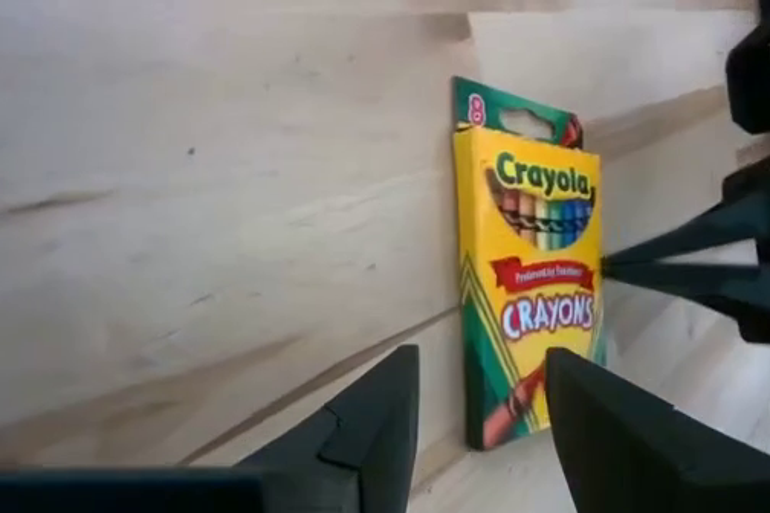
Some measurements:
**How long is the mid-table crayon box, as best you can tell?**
about 115 millimetres

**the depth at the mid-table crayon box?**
about 163 millimetres

